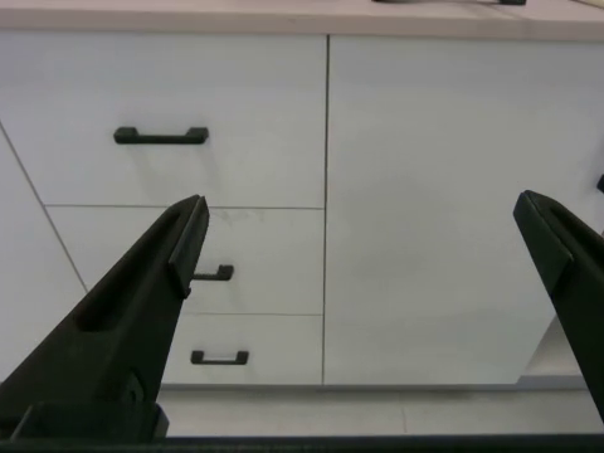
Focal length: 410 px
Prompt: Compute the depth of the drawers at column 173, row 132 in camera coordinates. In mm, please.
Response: About 499mm

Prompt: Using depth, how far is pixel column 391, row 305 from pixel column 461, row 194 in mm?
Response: About 225mm

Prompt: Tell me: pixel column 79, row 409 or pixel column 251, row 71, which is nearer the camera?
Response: Pixel column 79, row 409

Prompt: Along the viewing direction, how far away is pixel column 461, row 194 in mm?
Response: About 524mm

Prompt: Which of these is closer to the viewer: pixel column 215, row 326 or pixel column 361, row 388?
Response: Pixel column 215, row 326

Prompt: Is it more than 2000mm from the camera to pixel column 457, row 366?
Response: No

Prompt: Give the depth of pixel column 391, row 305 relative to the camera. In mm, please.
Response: About 658mm

